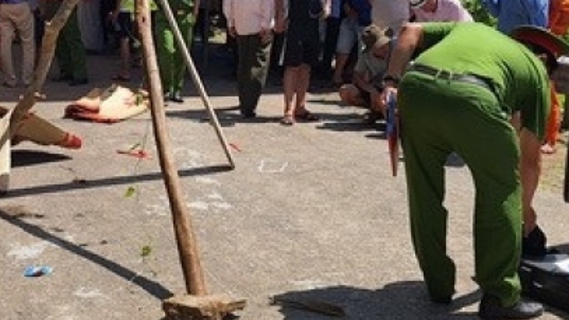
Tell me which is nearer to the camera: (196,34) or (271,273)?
(271,273)

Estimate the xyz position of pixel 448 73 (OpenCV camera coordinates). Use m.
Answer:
(0.74, -0.40, 4.74)

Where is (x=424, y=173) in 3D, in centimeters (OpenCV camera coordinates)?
(67, 7, 498)

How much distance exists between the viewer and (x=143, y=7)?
22.2ft

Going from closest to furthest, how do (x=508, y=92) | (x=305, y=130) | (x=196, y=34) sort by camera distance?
(x=508, y=92) → (x=305, y=130) → (x=196, y=34)

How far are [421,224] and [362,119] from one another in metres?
5.22

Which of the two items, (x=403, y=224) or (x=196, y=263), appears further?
(x=403, y=224)

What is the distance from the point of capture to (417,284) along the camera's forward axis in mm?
5580

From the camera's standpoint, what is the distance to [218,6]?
15.2 m

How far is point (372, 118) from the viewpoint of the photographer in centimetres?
1002

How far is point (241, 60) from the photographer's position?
33.5 feet

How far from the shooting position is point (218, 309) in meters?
4.87

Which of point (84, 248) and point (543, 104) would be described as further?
point (84, 248)

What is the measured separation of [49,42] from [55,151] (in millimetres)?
1328

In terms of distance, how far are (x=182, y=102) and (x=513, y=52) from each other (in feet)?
21.1

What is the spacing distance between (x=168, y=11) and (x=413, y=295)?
3.84 m

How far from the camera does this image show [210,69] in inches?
556

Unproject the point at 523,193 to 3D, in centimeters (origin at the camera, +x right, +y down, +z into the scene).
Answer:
(121, 17, 531)

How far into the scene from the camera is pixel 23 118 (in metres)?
7.86

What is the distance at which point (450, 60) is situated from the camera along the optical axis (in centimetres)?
480

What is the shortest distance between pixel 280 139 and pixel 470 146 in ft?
15.5

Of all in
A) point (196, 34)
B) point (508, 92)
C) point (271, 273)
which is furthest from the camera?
point (196, 34)

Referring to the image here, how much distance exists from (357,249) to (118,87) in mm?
5213
